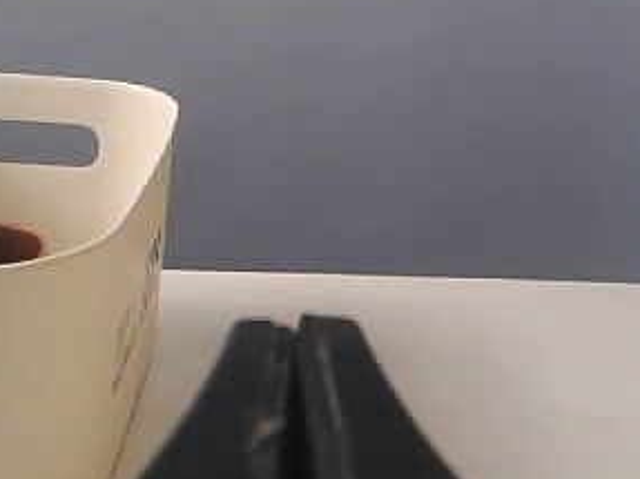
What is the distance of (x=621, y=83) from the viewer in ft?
3.327

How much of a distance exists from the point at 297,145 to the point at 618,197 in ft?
1.030

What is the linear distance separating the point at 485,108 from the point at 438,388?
46.7cm

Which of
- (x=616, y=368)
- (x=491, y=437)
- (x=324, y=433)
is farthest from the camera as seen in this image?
(x=616, y=368)

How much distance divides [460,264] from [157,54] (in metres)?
0.354

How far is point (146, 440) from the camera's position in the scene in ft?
1.778

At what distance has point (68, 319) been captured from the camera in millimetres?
404

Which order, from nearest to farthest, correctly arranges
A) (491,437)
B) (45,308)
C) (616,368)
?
(45,308)
(491,437)
(616,368)

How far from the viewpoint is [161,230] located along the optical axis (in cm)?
53.8

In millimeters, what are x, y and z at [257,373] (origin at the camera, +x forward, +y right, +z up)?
(103, -6, -12)

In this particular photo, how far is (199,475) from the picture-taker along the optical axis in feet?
0.284

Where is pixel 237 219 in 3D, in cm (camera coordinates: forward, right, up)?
(103.4, -7.7, 1.9)

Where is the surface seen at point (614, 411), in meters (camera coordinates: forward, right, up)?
(0.589, 0.152, -0.087)

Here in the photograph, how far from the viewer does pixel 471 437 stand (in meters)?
0.558

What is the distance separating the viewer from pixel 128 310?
47.6cm

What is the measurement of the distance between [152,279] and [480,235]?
57.9cm

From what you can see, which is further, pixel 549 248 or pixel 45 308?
pixel 549 248

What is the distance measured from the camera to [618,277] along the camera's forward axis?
1.097 metres

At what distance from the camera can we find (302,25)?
0.963 m

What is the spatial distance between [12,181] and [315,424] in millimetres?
546

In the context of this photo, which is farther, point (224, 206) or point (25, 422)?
point (224, 206)

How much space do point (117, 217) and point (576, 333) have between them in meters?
0.278

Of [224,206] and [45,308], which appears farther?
[224,206]
